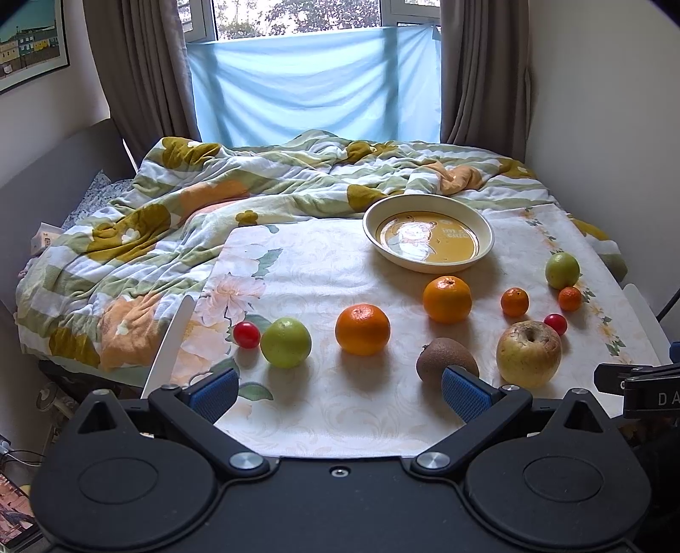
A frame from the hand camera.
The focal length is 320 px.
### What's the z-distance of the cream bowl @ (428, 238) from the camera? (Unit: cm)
roughly 46.9 cm

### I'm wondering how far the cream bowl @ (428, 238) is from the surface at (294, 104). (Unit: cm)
roughly 136.0 cm

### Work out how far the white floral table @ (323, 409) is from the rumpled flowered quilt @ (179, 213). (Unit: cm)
roughly 90.4 cm

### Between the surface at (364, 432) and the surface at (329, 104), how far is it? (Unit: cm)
roughly 160.1 cm

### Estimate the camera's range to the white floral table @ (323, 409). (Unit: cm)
roughly 29.3 cm

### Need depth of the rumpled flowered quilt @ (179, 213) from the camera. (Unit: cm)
roughly 92.9 cm

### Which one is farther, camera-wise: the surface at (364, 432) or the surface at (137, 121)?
the surface at (137, 121)

